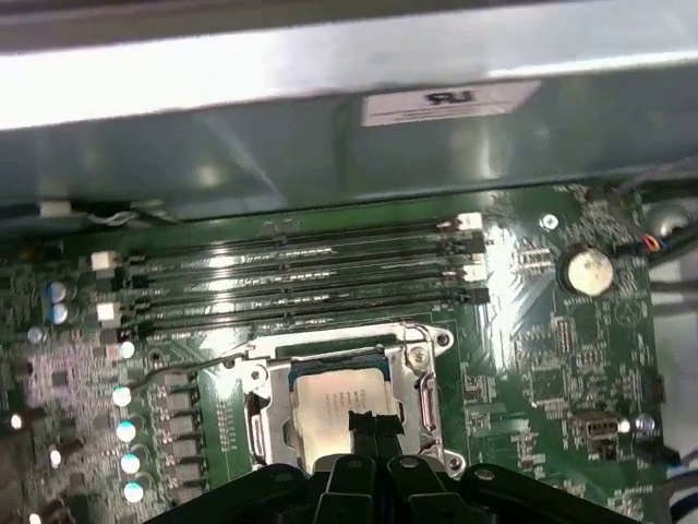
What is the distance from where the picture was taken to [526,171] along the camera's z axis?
6.42 inches

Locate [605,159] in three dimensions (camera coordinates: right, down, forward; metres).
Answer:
(0.093, -0.039, 0.154)

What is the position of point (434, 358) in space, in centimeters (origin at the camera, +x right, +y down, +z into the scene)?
(3.7, 4.0, 18.9)

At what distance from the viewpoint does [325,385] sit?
184 millimetres

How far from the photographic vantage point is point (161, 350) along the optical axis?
191 millimetres

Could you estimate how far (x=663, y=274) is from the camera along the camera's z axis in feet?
0.690

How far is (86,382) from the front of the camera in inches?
7.49

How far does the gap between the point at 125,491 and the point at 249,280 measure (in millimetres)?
104

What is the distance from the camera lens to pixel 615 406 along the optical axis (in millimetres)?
195

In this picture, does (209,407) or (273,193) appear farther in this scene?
(209,407)

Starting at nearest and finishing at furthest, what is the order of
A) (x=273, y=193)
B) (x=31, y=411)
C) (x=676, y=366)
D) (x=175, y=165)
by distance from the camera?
(x=175, y=165)
(x=273, y=193)
(x=31, y=411)
(x=676, y=366)

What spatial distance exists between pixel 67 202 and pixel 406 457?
0.456 ft

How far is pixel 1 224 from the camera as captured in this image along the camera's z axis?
0.149 metres

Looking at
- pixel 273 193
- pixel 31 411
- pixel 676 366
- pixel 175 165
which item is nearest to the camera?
pixel 175 165

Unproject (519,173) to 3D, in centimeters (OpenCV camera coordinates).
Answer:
(6.4, -3.5, 16.2)

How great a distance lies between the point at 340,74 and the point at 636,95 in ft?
0.202

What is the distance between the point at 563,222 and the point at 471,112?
128 mm

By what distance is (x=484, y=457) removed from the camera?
0.195m

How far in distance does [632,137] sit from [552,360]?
4.26 inches

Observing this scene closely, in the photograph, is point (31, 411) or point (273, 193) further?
point (31, 411)

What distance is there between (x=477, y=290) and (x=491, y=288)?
0.038 ft

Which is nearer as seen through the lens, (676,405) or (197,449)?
(197,449)

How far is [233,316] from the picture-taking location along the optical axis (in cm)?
19.0
